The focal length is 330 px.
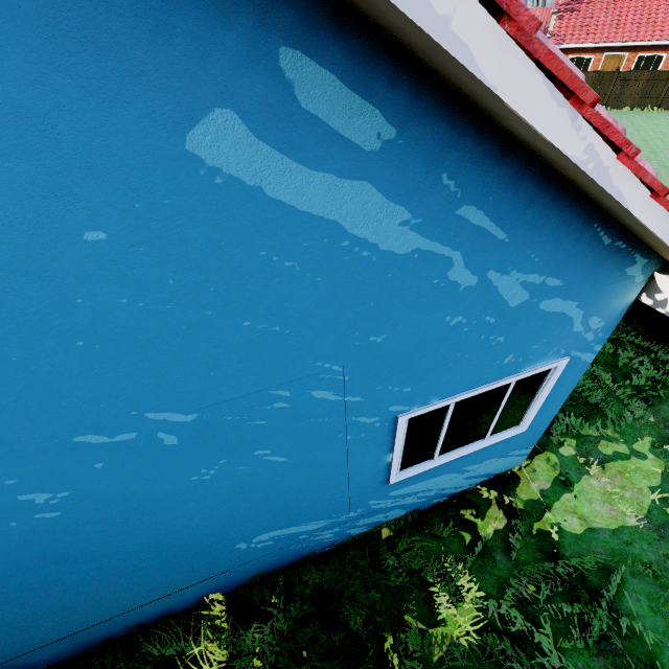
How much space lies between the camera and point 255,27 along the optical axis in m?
1.12

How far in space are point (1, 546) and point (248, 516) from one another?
1.81 metres

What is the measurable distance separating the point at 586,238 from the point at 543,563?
4570mm

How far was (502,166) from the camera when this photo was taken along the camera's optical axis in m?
1.79

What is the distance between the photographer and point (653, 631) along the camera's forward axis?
4.05 m

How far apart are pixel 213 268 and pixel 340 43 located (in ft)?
3.38

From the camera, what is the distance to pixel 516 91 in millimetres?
1260

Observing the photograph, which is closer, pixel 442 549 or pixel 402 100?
pixel 402 100

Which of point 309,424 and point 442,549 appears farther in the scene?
point 442,549

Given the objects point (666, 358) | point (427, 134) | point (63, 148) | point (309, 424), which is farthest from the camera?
point (666, 358)

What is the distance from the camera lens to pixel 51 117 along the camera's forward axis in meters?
1.09

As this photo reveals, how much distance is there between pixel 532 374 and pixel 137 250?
3.74 metres

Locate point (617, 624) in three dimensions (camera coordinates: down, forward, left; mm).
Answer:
(3574, 4121, -3484)

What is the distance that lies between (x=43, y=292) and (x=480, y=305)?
255 centimetres

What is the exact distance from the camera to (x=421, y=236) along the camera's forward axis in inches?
75.0

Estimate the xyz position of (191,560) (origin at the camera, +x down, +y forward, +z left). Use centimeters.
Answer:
(239, 354, 151)

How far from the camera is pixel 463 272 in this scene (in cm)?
220

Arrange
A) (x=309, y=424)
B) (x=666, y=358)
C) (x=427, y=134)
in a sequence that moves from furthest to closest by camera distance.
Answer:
1. (x=666, y=358)
2. (x=309, y=424)
3. (x=427, y=134)

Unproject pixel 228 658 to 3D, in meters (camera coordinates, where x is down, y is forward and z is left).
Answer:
(3.99, 4.13, 1.31)

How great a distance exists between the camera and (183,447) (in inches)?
92.6

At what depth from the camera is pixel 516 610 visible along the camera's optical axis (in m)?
4.28

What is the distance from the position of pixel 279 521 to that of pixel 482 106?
3.95 m

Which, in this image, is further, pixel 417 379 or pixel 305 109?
pixel 417 379
